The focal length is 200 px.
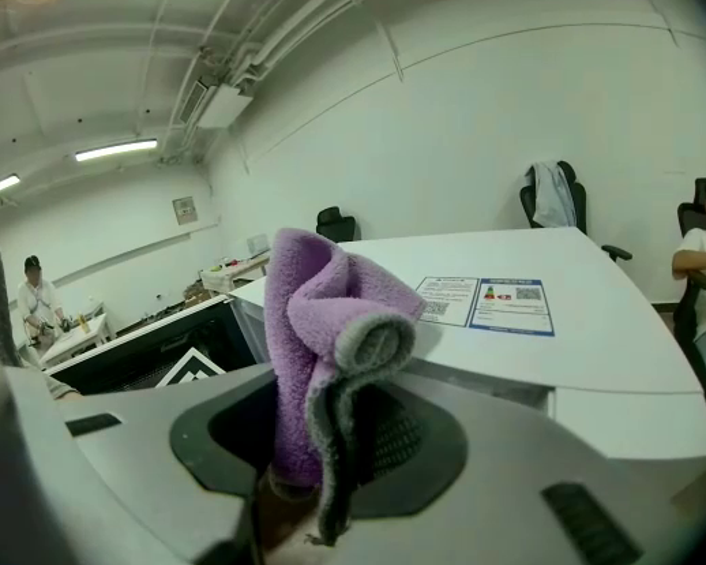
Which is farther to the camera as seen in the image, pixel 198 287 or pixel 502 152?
pixel 198 287

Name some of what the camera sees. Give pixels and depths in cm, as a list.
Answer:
- folded purple cloth (311, 314): 8.1 cm

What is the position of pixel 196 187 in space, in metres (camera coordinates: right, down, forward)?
(-3.428, -2.079, 3.500)

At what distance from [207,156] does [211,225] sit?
5.190 ft

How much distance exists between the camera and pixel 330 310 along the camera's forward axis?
3.13 inches

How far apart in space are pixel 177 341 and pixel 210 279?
2.432 m

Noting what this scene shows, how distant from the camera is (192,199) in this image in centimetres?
347.7

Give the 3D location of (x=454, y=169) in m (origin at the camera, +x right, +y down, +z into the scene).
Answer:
(0.823, -0.862, 1.433)

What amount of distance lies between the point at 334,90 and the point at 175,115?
2.294m

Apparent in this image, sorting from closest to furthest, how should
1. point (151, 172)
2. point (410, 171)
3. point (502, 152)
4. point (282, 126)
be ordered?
point (502, 152) < point (410, 171) < point (282, 126) < point (151, 172)

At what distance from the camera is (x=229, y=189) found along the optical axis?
322.5cm

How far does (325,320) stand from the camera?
77 millimetres

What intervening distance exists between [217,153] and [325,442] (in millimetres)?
4734

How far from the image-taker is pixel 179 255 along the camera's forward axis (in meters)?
3.391

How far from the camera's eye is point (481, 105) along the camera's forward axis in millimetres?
1105

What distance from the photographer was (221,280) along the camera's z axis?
1960mm

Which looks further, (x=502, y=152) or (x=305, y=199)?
(x=305, y=199)

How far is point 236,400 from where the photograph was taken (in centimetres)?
6.3
